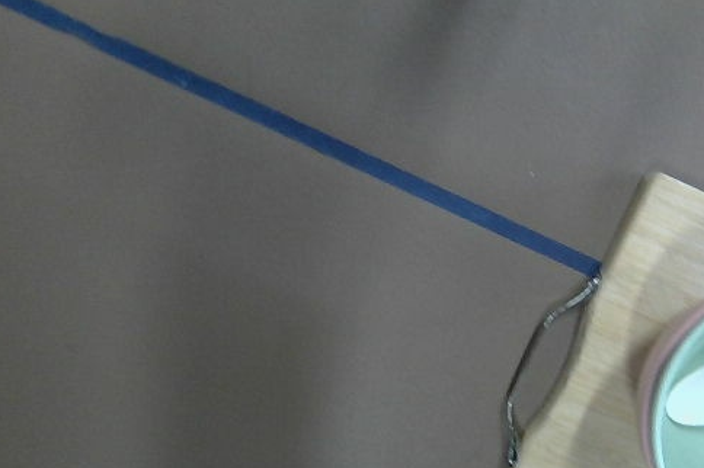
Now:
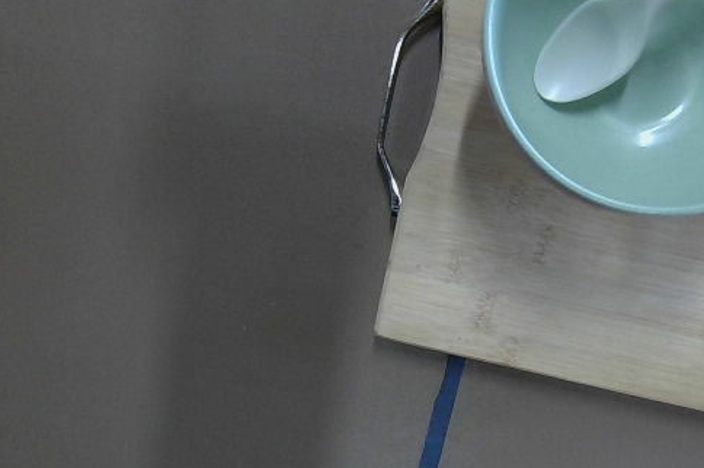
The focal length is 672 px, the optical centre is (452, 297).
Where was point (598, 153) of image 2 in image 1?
out of view
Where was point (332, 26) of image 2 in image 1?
[487, 293]
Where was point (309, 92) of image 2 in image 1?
[455, 345]
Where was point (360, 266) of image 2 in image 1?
out of view
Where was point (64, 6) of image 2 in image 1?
[246, 228]
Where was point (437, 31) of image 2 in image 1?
[572, 317]
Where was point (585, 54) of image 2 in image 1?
out of view
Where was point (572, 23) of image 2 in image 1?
out of view
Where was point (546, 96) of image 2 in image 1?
[671, 416]
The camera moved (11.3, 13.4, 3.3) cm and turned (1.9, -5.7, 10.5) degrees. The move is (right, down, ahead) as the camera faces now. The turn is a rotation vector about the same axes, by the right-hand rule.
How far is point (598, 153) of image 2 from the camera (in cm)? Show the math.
Match in image 1: out of view, so can't triangulate
Depth ≈ 29.3 cm
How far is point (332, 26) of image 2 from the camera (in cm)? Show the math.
Match in image 1: (487, 293)
Lens distortion: small
Without the rotation = (487, 293) rotated by (-1.9, 5.7, -10.5) degrees = (555, 303)
Parallax in y = 303 - 26 = 277 px
Pixels from centre = 303 - 297 = 6 px
Depth = (focal length * move down - pixels from centre * move ahead) / parallax = (672 * 13.4 - 6 * 3.3) / 277 = (9004.8 - 19.8) / 277 = 8985 / 277 = 32.4 cm
